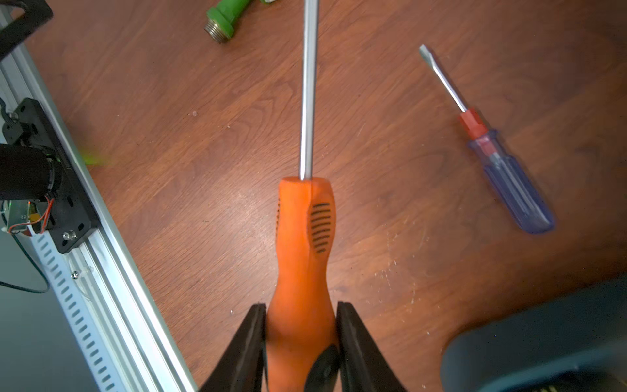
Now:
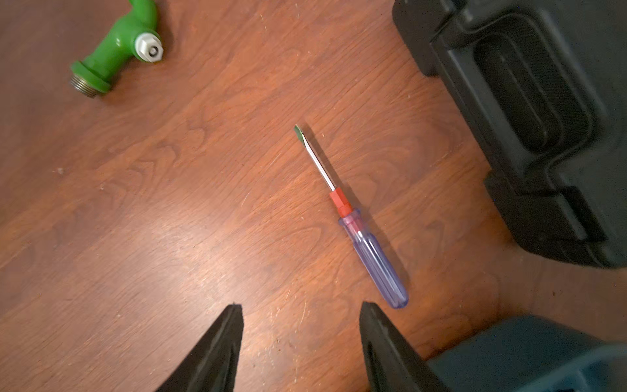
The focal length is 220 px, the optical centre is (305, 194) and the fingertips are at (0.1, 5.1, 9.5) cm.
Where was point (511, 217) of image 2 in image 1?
out of view
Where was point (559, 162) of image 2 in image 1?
out of view
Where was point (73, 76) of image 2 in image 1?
[208, 21]
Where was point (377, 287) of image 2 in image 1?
[511, 214]
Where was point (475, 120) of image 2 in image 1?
out of view
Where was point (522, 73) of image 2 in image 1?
out of view
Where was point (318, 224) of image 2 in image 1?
[441, 150]
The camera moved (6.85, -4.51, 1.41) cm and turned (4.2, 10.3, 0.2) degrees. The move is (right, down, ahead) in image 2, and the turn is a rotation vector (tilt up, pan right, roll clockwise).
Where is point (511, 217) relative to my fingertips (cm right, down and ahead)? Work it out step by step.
In image 1: out of view, so can't triangulate
Depth ≈ 17.2 cm
Right of the camera = (x − centre x) × depth ÷ focal length = (511 − 305) × 17.2 ÷ 220 = 16.1 cm
Down from the camera = (y − centre y) × depth ÷ focal length = (217 − 194) × 17.2 ÷ 220 = 1.8 cm
Offset = (right, down, depth) − fingertips = (16.1, 1.8, 17.2) − (0.1, 5.1, 9.5) = (16.0, -3.3, 7.7) cm
Between the fingers? no
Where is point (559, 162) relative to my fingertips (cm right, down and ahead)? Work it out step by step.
In image 1: out of view, so can't triangulate
Depth ≈ 12.6 cm
Right of the camera = (x − centre x) × depth ÷ focal length = (559 − 305) × 12.6 ÷ 220 = 14.5 cm
Down from the camera = (y − centre y) × depth ÷ focal length = (162 − 194) × 12.6 ÷ 220 = -1.8 cm
Offset = (right, down, depth) − fingertips = (14.5, -1.8, 12.6) − (0.1, 5.1, 9.5) = (14.4, -6.9, 3.1) cm
Between the fingers? no
